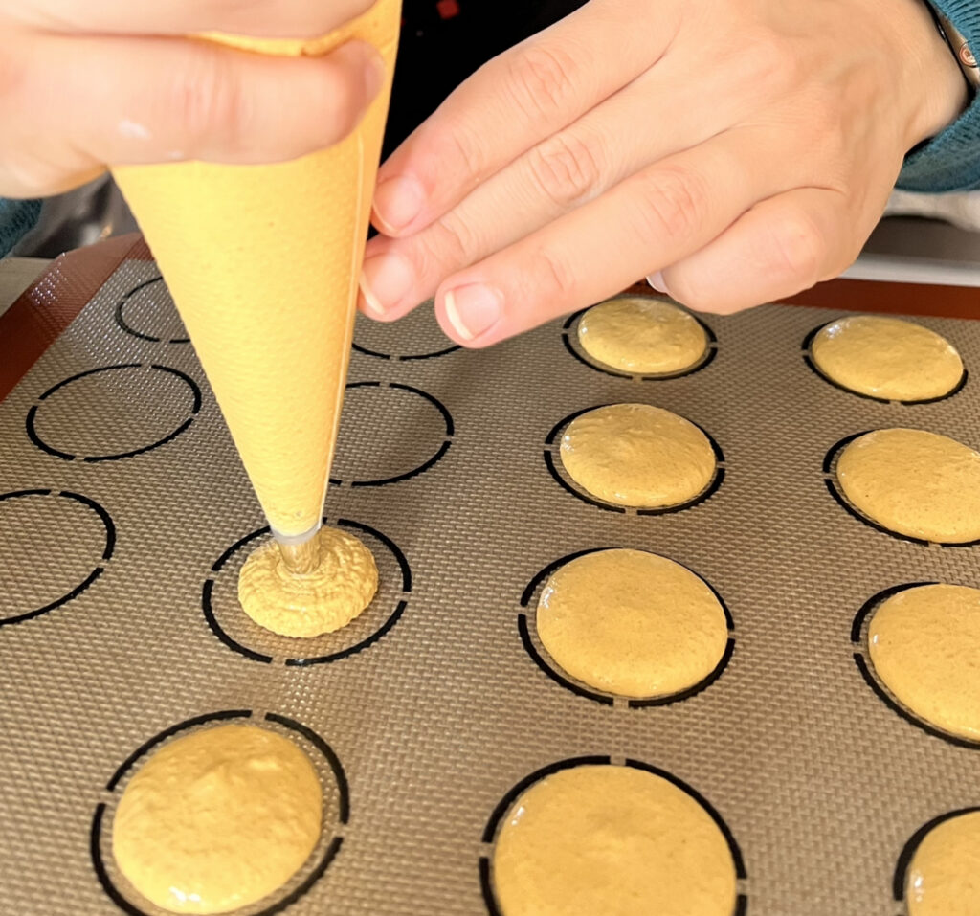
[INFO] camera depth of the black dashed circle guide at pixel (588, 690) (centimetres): 24.8
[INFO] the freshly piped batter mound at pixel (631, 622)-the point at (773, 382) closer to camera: freshly piped batter mound at pixel (631, 622)
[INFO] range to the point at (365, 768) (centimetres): 23.5
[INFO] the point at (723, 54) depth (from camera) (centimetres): 24.6
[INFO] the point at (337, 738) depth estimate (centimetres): 23.9
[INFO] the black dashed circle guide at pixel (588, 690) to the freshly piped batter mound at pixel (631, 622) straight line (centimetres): 1.6
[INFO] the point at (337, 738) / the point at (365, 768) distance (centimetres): 0.8
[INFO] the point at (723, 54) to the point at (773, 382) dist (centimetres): 9.3
